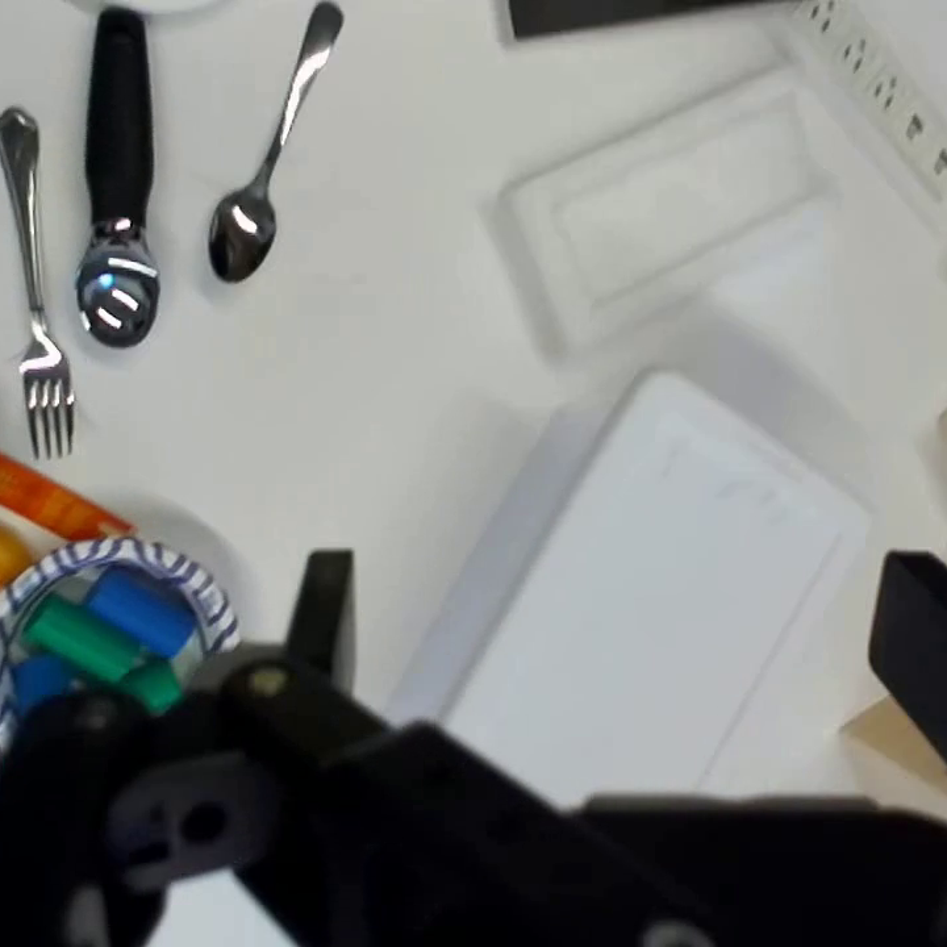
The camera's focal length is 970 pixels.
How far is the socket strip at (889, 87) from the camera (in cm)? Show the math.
True size ≈ 4.8 cm
Opposite edges: (860, 113), (908, 72)
Apparent size = √((908 - 860)² + (113 - 72)²) = 63 px
Depth = focal length · true size / apparent size = 970 · 4.8 / 63 = 73.9 cm
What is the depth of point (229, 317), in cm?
58.3
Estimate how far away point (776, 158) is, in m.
0.678
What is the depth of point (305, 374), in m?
0.606
